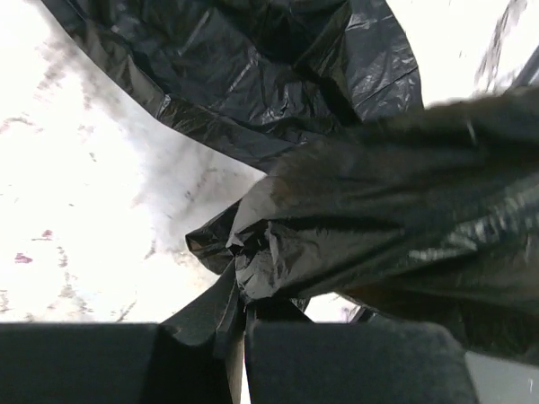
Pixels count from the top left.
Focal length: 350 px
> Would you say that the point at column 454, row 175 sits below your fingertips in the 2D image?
no
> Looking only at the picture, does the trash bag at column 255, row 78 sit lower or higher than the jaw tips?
higher
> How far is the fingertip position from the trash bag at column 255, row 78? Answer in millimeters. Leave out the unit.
113
